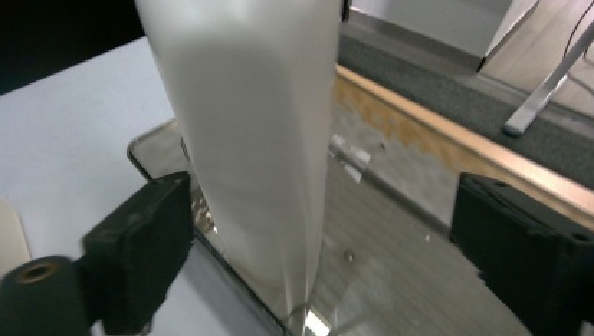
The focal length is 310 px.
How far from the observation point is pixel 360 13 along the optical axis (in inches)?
66.92

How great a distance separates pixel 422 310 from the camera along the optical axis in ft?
0.668

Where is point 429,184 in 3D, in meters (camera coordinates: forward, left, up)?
(0.234, -0.099, -0.012)

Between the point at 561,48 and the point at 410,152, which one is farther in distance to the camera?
the point at 561,48

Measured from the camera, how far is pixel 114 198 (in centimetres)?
25.9

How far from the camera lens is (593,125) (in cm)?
121.3

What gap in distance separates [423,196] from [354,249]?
7.0 cm

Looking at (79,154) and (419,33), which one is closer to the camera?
(79,154)

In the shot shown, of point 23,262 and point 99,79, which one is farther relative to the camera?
point 99,79

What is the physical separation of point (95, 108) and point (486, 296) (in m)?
0.393

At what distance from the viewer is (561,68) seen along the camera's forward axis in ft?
4.088

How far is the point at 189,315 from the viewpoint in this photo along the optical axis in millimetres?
203

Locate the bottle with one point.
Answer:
(255,134)

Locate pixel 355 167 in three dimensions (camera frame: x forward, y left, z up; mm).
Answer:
(277, -52, 1)

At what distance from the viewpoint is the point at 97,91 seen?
348 millimetres

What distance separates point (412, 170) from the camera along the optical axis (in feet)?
0.787

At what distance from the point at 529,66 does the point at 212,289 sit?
178.3cm

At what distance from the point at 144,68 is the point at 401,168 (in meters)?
0.321
